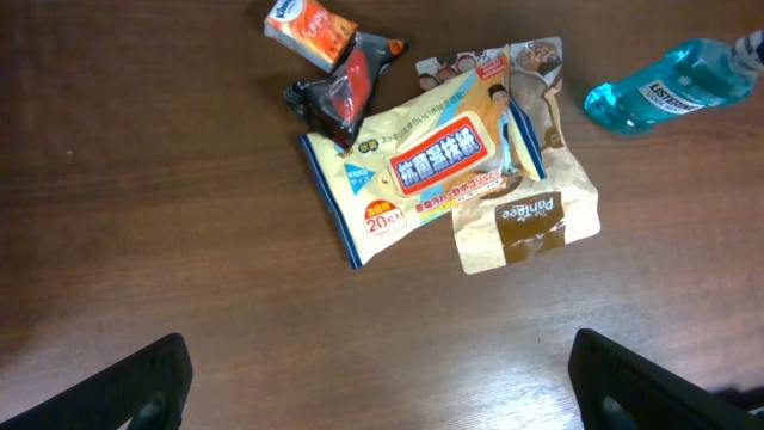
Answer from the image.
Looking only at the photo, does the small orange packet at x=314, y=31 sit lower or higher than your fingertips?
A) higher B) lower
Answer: A
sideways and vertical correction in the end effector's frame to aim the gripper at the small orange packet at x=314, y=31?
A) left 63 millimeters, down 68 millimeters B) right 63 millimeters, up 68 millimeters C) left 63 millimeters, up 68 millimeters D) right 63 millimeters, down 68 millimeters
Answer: C
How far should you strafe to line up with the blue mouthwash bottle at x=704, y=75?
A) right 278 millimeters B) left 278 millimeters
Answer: A
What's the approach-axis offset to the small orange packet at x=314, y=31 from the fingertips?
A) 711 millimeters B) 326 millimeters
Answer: B
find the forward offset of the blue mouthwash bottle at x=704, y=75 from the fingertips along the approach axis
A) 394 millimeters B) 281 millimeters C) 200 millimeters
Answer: B
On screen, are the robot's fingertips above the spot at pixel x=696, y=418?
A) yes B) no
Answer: A
